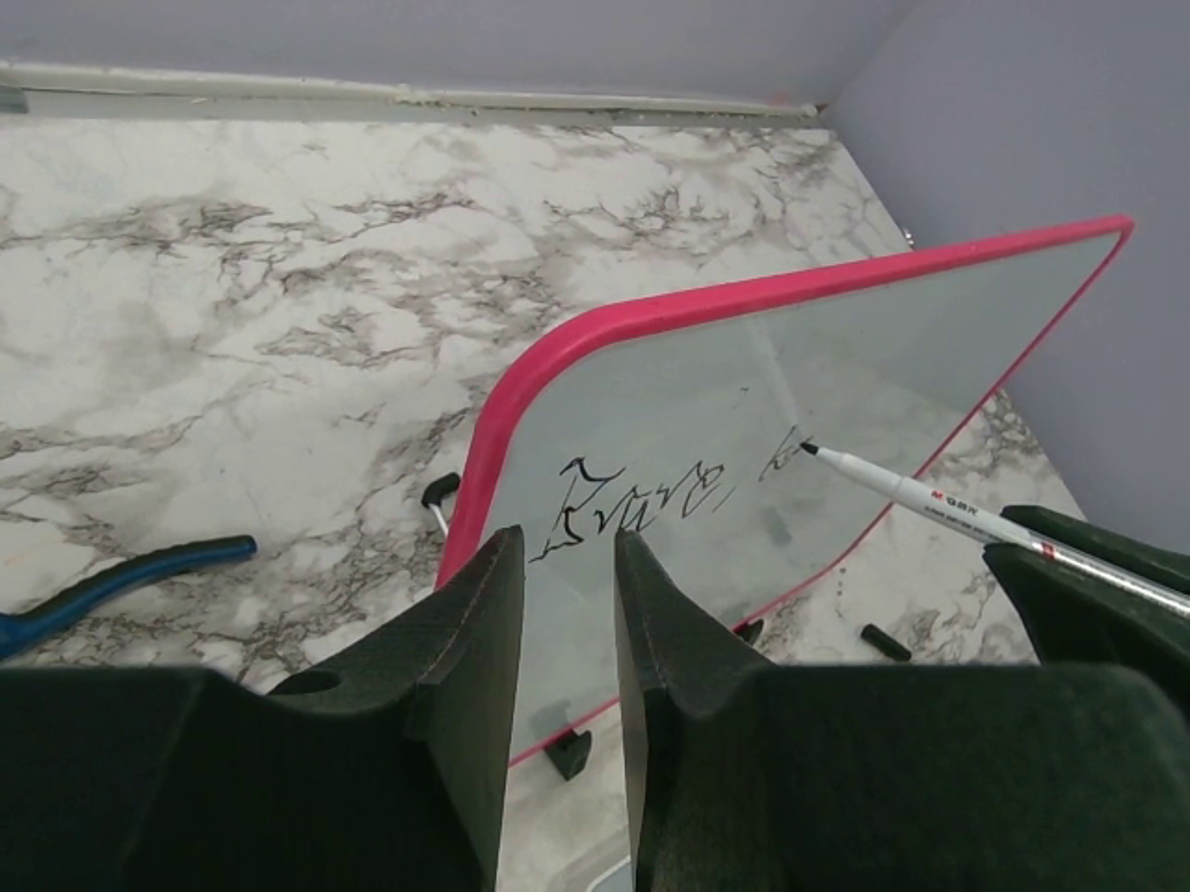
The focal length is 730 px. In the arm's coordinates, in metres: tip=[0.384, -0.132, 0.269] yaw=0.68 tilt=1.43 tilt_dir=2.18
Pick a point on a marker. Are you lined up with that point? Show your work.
Marker: at (923, 500)
Where the gripper would land if lowered vertically: (346, 741)
Gap right in the image ≈ 0.136 m
Gap up in the image ≈ 0.051 m
Image right, in the arm's axes = (cos(yaw), sin(yaw)) = (cos(0.68), sin(0.68)) = (0.778, 0.629)
Image up, in the arm's axes = (-sin(yaw), cos(yaw)) = (-0.629, 0.778)
Move = gap right × image right + gap up × image up = 0.136 × (0.778, 0.629) + 0.051 × (-0.629, 0.778) = (0.074, 0.125) m
Goal = tip + move = (0.384, -0.132) + (0.074, 0.125) = (0.458, -0.007) m
Distance to move = √(0.074² + 0.125²) = 0.145 m
Lined up (within 0.02 m)? 0.145 ≥ 0.02, so no
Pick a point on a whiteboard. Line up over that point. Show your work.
Whiteboard: at (655, 417)
Where the gripper would land if lowered vertically: (346, 741)
Gap right in the image ≈ 0.021 m
Gap up in the image ≈ 0.037 m
Image right, in the arm's axes = (cos(yaw), sin(yaw)) = (cos(0.68), sin(0.68)) = (0.778, 0.629)
Image up, in the arm's axes = (-sin(yaw), cos(yaw)) = (-0.629, 0.778)
Move = gap right × image right + gap up × image up = 0.021 × (0.778, 0.629) + 0.037 × (-0.629, 0.778) = (-0.007, 0.042) m
Goal = tip + move = (0.384, -0.132) + (-0.007, 0.042) = (0.377, -0.090) m
Distance to move = √((-0.007)² + 0.042²) = 0.043 m
Lined up before moving (within 0.02 m)? 0.043 ≥ 0.02, so no
